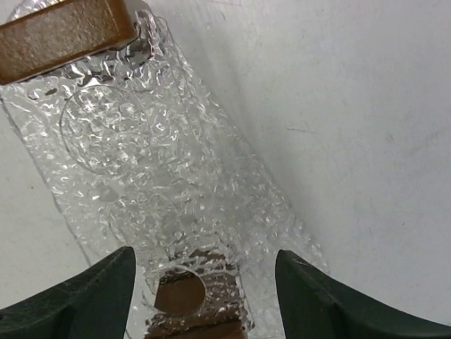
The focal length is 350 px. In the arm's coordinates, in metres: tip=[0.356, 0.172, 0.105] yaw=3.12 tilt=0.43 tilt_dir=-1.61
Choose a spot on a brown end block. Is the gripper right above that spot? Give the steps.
Brown end block: at (70, 30)
Going straight down, the gripper lands at: (204, 177)
Error right in the picture ≈ -0.049 m
Error up in the picture ≈ 0.086 m
Picture right, in the arm's axes = (cos(yaw), sin(yaw)) = (cos(3.12), sin(3.12)) = (-1.000, 0.022)
Picture up, in the arm's axes = (-sin(yaw), cos(yaw)) = (-0.022, -1.000)
Move = error right × picture right + error up × picture up = -0.049 × (-1.000, 0.022) + 0.086 × (-0.022, -1.000) = (0.047, -0.087) m
Target = tip + move = (0.356, 0.172) + (0.047, -0.087) = (0.403, 0.085) m
Distance to move = √(0.047² + (-0.087)²) = 0.099 m
Lined up (within 0.02 m)? 0.099 ≥ 0.02, so no
